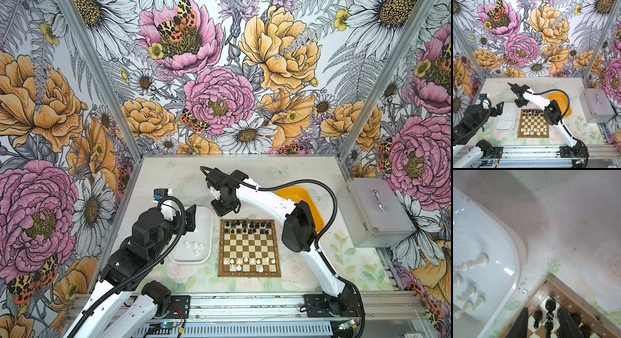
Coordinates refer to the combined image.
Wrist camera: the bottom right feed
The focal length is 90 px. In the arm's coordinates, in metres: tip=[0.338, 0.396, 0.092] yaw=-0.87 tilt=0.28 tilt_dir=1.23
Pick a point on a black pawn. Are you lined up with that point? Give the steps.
Black pawn: at (537, 316)
Going straight down, the gripper lands at: (548, 283)
Offset right in the picture ≈ -0.018 m
Offset up in the picture ≈ -0.057 m
Picture right, in the arm's axes = (cos(yaw), sin(yaw)) = (cos(-0.87), sin(-0.87)) = (0.645, -0.764)
Picture up, in the arm's axes = (-sin(yaw), cos(yaw)) = (0.764, 0.645)
Move = offset right × picture right + offset up × picture up = -0.018 × (0.645, -0.764) + (-0.057) × (0.764, 0.645) = (-0.055, -0.023) m
Target = tip + move = (0.338, 0.396) + (-0.055, -0.023) = (0.283, 0.373) m
Length of the move = √((-0.055)² + (-0.023)²) = 0.060 m
Lined up (within 0.02 m)? 0.060 ≥ 0.02, so no
